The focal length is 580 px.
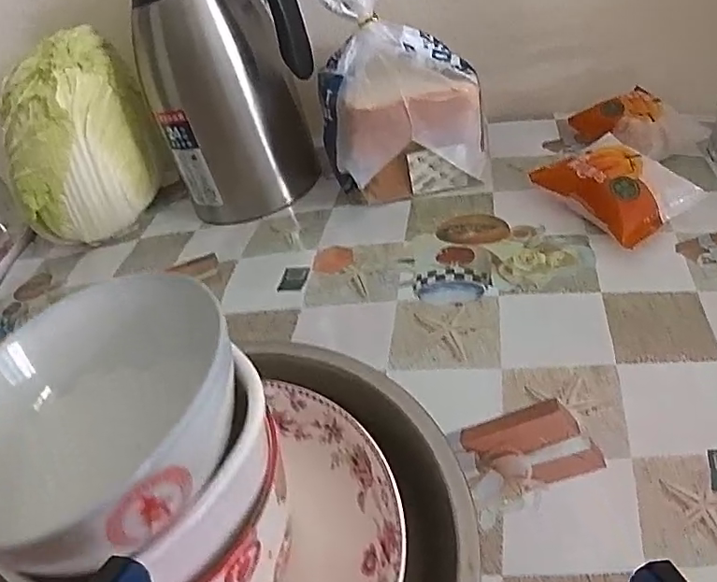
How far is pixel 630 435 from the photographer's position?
0.265m

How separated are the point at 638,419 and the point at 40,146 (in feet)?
1.657

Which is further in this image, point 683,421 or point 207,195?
point 207,195

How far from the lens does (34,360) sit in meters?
0.191

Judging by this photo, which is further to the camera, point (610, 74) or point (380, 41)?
point (610, 74)

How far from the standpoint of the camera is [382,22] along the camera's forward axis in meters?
0.404

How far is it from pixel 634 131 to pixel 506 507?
34.2cm

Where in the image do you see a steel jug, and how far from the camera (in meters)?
[223, 71], 0.434 meters

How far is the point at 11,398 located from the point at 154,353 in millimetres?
59

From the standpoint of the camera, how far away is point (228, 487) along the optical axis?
0.498 feet

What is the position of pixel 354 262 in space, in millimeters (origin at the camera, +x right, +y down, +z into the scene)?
(-3, -21, 420)

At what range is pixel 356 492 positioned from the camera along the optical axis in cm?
23.2

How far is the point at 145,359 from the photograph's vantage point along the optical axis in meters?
0.193

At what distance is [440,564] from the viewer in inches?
7.18

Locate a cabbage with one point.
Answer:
[75,135]

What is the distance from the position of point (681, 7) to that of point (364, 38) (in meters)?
0.313

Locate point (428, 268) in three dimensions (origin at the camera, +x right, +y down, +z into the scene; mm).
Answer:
(48, -16, 397)

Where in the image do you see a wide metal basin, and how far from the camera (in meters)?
[431, 482], 0.209 meters

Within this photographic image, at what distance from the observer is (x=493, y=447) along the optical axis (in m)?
0.280

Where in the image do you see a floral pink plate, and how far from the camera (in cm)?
(337, 577), 21.4 cm

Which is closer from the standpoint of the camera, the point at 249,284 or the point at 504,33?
the point at 249,284
